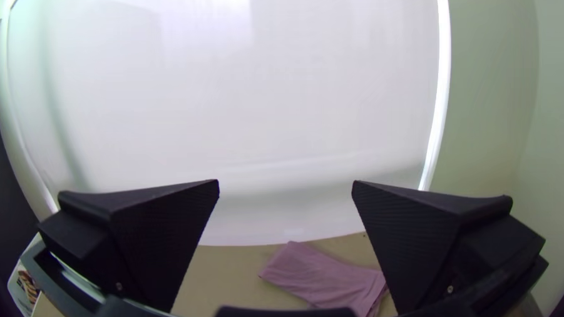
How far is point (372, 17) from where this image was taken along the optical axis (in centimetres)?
40.3

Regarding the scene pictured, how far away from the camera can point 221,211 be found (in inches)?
26.41

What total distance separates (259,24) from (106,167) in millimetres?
695

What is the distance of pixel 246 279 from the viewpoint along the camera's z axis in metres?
0.51

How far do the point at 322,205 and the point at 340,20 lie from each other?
54.0 centimetres

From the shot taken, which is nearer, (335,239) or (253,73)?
(253,73)

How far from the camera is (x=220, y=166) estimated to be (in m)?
0.59

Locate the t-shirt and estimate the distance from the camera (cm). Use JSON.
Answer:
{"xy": [323, 277], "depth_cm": 49.6}

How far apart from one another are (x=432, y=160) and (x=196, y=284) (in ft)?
2.73

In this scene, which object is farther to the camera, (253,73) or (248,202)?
(248,202)

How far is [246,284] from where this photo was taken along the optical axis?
0.50 metres

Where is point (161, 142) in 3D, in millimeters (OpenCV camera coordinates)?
(-344, -35, 544)

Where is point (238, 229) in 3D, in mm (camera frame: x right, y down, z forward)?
(-150, 249, 715)

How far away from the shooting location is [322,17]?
0.41m

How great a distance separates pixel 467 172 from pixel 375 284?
2.180 feet

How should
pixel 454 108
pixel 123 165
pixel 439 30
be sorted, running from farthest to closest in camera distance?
pixel 123 165
pixel 454 108
pixel 439 30

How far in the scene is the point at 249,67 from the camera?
459 millimetres

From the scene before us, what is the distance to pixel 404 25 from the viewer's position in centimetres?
41.1
